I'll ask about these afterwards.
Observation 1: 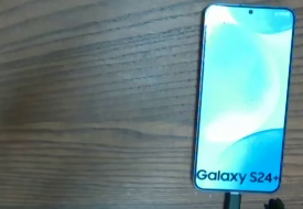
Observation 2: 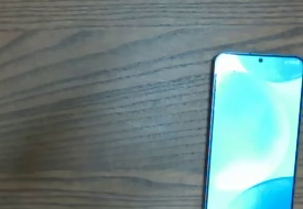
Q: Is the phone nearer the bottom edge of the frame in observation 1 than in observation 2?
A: No.
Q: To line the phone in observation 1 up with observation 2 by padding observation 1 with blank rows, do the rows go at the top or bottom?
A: Top.
